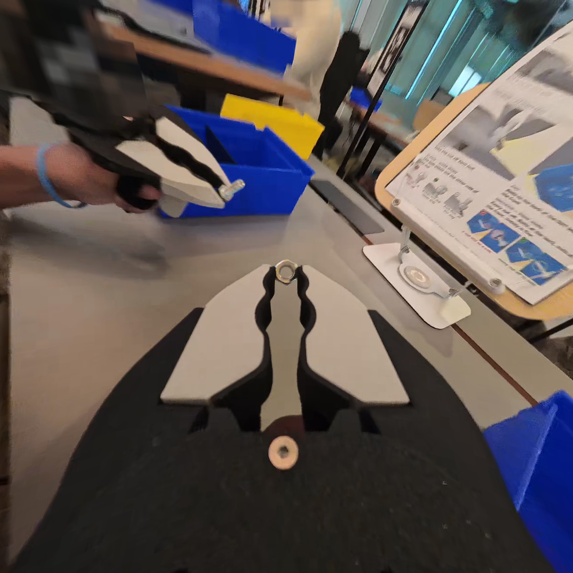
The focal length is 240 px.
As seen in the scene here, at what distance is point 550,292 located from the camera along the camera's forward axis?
311 mm

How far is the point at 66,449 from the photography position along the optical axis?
0.187 meters

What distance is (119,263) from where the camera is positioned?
0.312m

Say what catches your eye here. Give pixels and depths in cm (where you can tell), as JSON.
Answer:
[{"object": "bolt", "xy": [232, 188], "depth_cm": 22.7}, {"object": "blue bin", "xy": [263, 176], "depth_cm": 41.8}, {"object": "nut", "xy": [286, 272]}]

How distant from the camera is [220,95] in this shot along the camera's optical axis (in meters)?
0.723

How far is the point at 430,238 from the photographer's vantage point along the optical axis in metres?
0.384

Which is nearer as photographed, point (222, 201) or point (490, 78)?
point (222, 201)

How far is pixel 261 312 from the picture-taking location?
0.095 metres

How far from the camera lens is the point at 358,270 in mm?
477

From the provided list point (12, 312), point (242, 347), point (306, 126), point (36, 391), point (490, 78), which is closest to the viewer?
point (242, 347)

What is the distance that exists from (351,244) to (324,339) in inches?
19.14

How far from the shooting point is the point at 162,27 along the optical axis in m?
0.577

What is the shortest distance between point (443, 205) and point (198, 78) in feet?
2.342

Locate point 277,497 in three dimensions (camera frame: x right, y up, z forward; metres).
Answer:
(-0.002, -0.038, 0.043)

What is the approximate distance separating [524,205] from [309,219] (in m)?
0.354

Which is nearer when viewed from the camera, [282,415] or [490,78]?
[282,415]

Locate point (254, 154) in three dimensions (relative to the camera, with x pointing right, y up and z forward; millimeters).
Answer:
(-79, 324, 590)

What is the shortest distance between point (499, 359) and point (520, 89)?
433 mm
